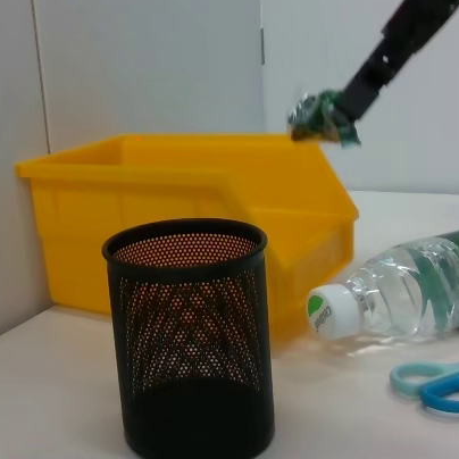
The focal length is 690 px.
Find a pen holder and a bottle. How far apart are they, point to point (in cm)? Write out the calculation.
Pen holder: pixel (185, 277), depth ~ 30.7 cm
Bottle: pixel (425, 286), depth ~ 42.4 cm
Offset in the image plane ~ 15.6 cm
Depth offset = 42.4 - 30.7 = 11.7 cm
Distance = sqrt(offset in the image plane**2 + depth offset**2) = sqrt(15.6**2 + 11.7**2) = 19.5 cm
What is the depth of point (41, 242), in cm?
54.3
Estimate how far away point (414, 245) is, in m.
0.45
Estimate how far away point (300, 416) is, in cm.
37.0
